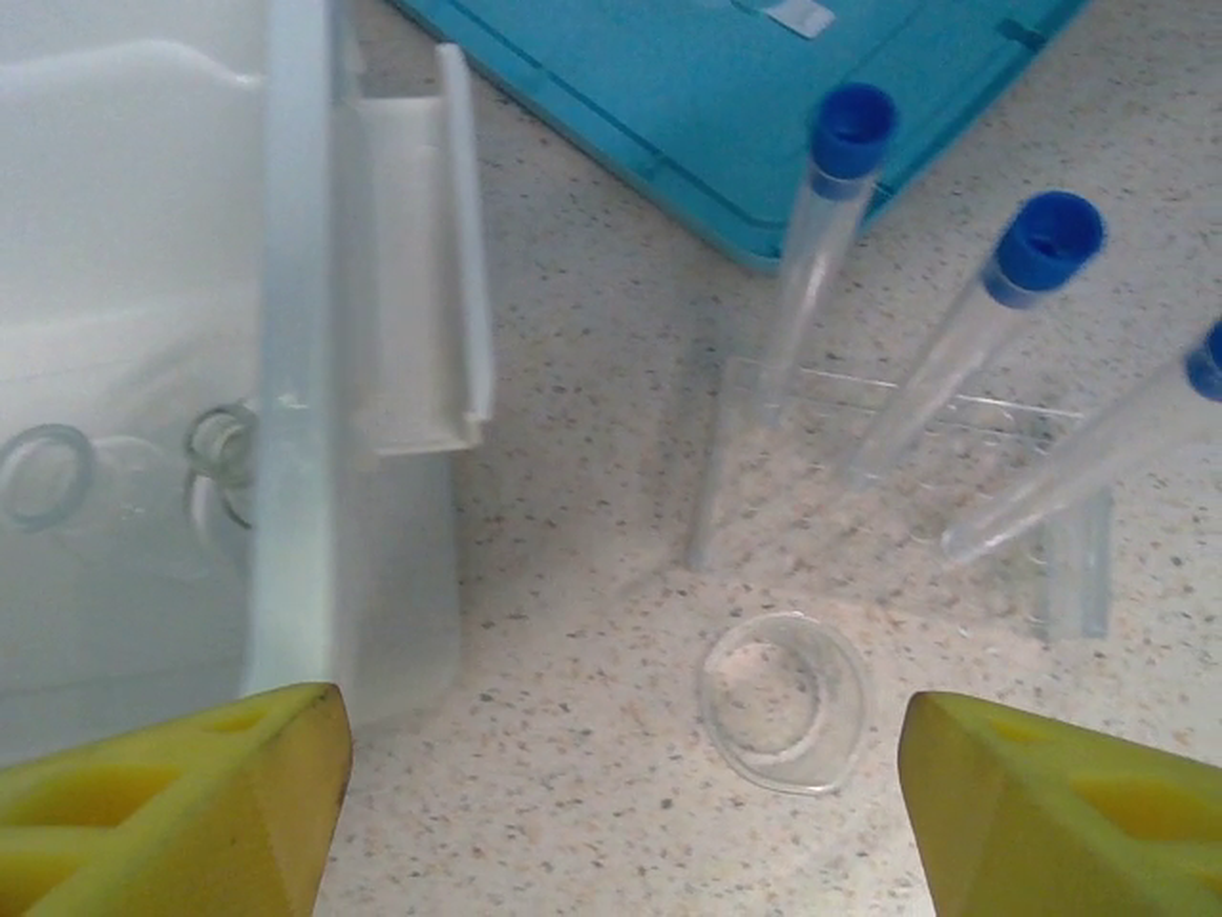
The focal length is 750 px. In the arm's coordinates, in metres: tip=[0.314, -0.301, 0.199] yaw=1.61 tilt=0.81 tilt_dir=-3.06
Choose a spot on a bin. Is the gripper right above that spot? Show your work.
Bin: pixel (296, 383)
Going straight down, the gripper lands at: (650, 721)
Offset right in the image ≈ -0.055 m
Offset up in the image ≈ 0.055 m
Image right, in the arm's axes = (cos(yaw), sin(yaw)) = (cos(1.61), sin(1.61)) = (-0.039, 0.999)
Image up, in the arm's axes = (-sin(yaw), cos(yaw)) = (-0.999, -0.039)
Move = offset right * image right + offset up * image up = -0.055 * (-0.039, 0.999) + 0.055 * (-0.999, -0.039) = (-0.053, -0.057) m
New position = tip + move = (0.314, -0.301) + (-0.053, -0.057) = (0.261, -0.358) m
Distance to move = sqrt((-0.053)^2 + (-0.057)^2) = 0.078 m
Lined up (within 0.02 m)? 0.078 >= 0.02, so no
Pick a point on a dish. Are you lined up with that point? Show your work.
Dish: pixel (779, 700)
Going straight down, the gripper lands at: (650, 721)
Offset right in the image ≈ 0.046 m
Offset up in the image ≈ 0.007 m
Image right, in the arm's axes = (cos(yaw), sin(yaw)) = (cos(1.61), sin(1.61)) = (-0.039, 0.999)
Image up, in the arm's axes = (-sin(yaw), cos(yaw)) = (-0.999, -0.039)
Move = offset right * image right + offset up * image up = 0.046 * (-0.039, 0.999) + 0.007 * (-0.999, -0.039) = (-0.009, 0.046) m
New position = tip + move = (0.314, -0.301) + (-0.009, 0.046) = (0.305, -0.255) m
Distance to move = sqrt((-0.009)^2 + 0.046^2) = 0.047 m
Lined up (within 0.02 m)? 0.047 >= 0.02, so no
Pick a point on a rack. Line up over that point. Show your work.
Rack: pixel (1074, 564)
Going straight down, the gripper lands at: (650, 721)
Offset right in the image ≈ 0.156 m
Offset up in the image ≈ 0.054 m
Image right, in the arm's axes = (cos(yaw), sin(yaw)) = (cos(1.61), sin(1.61)) = (-0.039, 0.999)
Image up, in the arm's axes = (-sin(yaw), cos(yaw)) = (-0.999, -0.039)
Move = offset right * image right + offset up * image up = 0.156 * (-0.039, 0.999) + 0.054 * (-0.999, -0.039) = (-0.060, 0.154) m
New position = tip + move = (0.314, -0.301) + (-0.060, 0.154) = (0.254, -0.147) m
Distance to move = sqrt((-0.060)^2 + 0.154^2) = 0.165 m
Lined up to begin with (within 0.02 m)? 0.165 >= 0.02, so no
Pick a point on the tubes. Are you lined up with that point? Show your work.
Tubes: pixel (984, 325)
Going straight down, the gripper lands at: (650, 721)
Offset right in the image ≈ 0.073 m
Offset up in the image ≈ 0.078 m
Image right, in the arm's axes = (cos(yaw), sin(yaw)) = (cos(1.61), sin(1.61)) = (-0.039, 0.999)
Image up, in the arm's axes = (-sin(yaw), cos(yaw)) = (-0.999, -0.039)
Move = offset right * image right + offset up * image up = 0.073 * (-0.039, 0.999) + 0.078 * (-0.999, -0.039) = (-0.081, 0.070) m
New position = tip + move = (0.314, -0.301) + (-0.081, 0.070) = (0.233, -0.231) m
Distance to move = sqrt((-0.081)^2 + 0.070^2) = 0.107 m
Lined up (within 0.02 m)? 0.107 >= 0.02, so no
